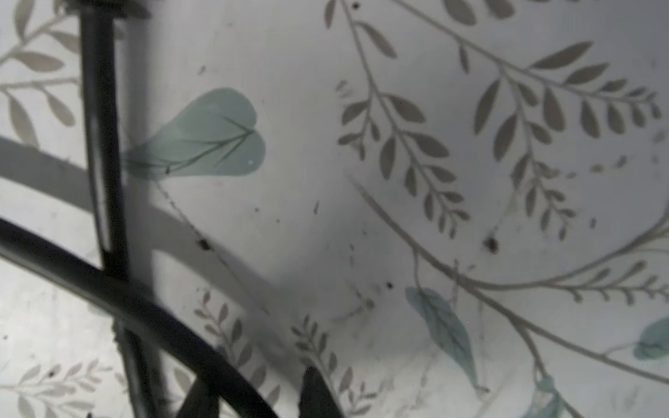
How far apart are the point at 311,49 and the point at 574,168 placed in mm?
74

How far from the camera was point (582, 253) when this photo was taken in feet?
0.398

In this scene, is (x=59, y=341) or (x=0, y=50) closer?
(x=0, y=50)

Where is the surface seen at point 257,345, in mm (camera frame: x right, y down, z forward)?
(-20, 32, 100)

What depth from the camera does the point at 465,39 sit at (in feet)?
0.296

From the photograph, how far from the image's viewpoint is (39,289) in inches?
3.08

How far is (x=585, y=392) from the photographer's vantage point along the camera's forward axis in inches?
5.50

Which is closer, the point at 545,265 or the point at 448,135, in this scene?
the point at 448,135

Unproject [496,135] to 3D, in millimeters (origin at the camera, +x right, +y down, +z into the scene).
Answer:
(37, -17, 101)

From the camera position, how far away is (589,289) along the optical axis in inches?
4.97

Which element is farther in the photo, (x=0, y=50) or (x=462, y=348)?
(x=462, y=348)

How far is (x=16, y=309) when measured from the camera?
0.078 metres

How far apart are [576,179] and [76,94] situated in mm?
120

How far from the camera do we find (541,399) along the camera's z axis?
13.6 cm

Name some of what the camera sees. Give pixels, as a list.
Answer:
- black cable (61,261)

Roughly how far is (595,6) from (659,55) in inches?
0.88

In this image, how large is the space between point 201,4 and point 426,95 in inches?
2.07

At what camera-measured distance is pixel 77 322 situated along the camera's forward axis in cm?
8.3
